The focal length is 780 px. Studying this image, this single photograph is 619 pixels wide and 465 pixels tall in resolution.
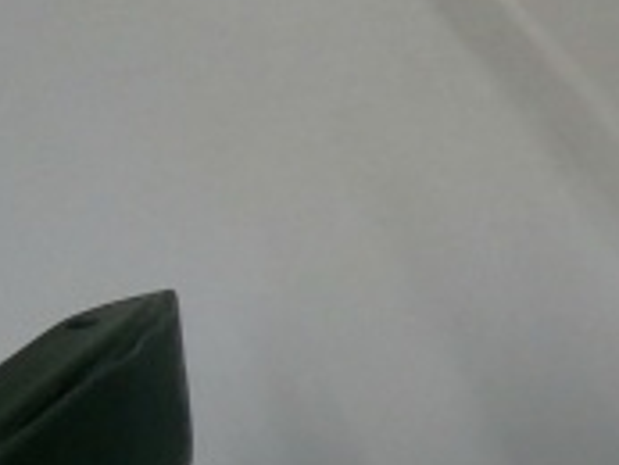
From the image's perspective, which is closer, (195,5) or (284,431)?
(284,431)

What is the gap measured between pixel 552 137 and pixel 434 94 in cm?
3.4

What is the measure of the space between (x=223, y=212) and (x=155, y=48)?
0.060 meters

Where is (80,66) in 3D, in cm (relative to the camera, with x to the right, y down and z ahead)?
(-5.7, -4.3, 22.2)

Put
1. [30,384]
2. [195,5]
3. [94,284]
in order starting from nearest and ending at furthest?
[30,384] < [94,284] < [195,5]

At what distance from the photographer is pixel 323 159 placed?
196 millimetres

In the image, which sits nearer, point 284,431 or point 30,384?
point 30,384

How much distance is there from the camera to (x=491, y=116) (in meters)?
0.200

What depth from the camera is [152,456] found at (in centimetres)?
8.5

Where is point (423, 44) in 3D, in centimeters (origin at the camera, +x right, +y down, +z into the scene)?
(3.2, -5.2, 21.8)

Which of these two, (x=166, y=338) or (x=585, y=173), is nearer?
(x=166, y=338)

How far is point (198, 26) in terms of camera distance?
9.00 inches

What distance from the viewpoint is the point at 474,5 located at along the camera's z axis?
22.7 centimetres

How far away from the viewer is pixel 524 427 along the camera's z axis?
0.148 metres

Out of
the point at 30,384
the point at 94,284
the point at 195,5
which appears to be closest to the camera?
the point at 30,384

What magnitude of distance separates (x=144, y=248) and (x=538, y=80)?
4.31 inches

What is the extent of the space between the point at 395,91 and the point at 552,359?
0.087 m

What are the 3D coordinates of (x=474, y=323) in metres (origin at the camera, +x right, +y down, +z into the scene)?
(0.035, 0.020, 0.164)

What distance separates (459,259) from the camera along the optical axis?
0.571ft

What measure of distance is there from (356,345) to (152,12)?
121 millimetres

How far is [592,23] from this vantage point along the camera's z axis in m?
0.219

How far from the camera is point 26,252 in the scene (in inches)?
7.35

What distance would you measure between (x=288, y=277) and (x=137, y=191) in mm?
43
